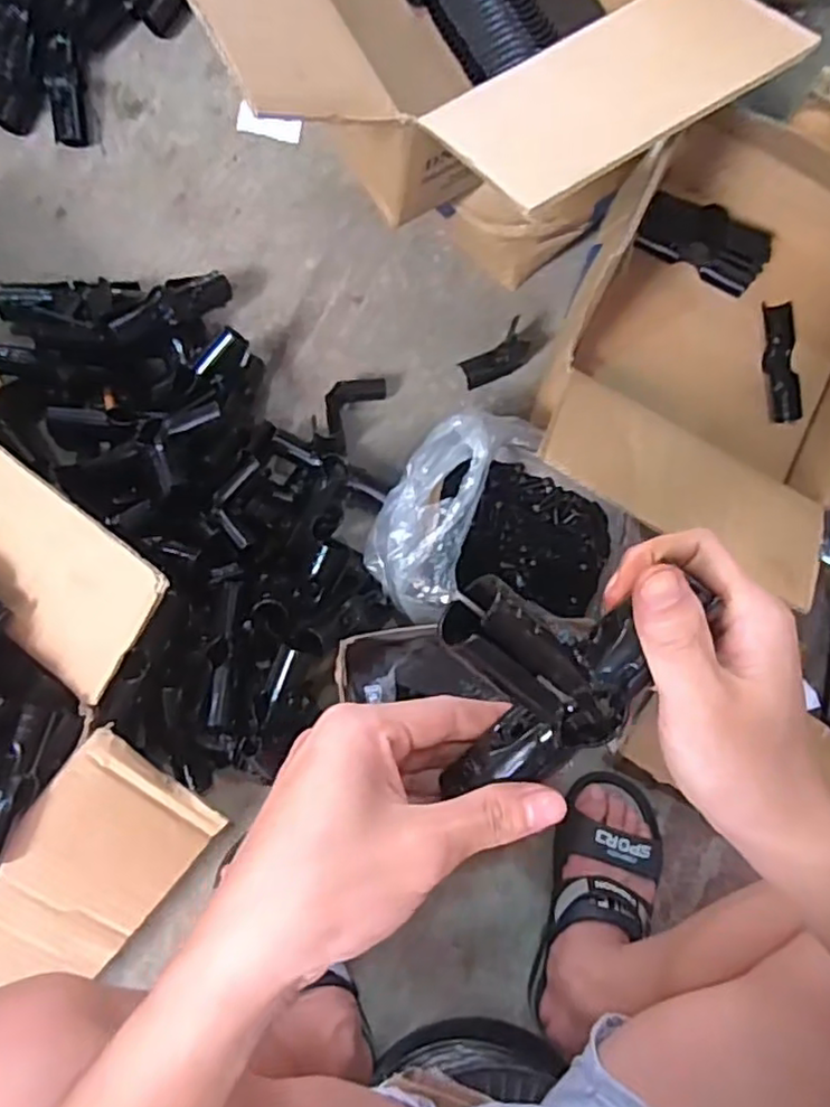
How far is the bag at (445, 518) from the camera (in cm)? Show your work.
Edge pixels: (367, 537), (638, 537)
True span ≈ 25.9 cm
Span in pixels = 638 - 367 = 271 px
Focal length ≈ 730 px
Depth = focal length × true span / span in pixels = 730 × 25.9 / 271 = 69.8 cm
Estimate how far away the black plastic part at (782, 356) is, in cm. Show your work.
Edge pixels: (773, 305), (785, 425)
True span ≈ 12.9 cm
Span in pixels = √((785 - 773)² + (425 - 305)²) = 121 px
Depth = focal length × true span / span in pixels = 730 × 12.9 / 121 = 77.8 cm
